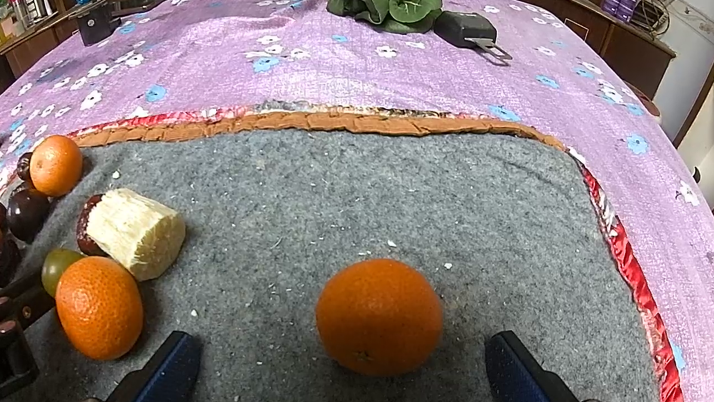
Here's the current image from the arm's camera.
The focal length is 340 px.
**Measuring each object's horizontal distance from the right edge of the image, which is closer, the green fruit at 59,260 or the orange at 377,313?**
the orange

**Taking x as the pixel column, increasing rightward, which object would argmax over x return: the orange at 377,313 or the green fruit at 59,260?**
the orange

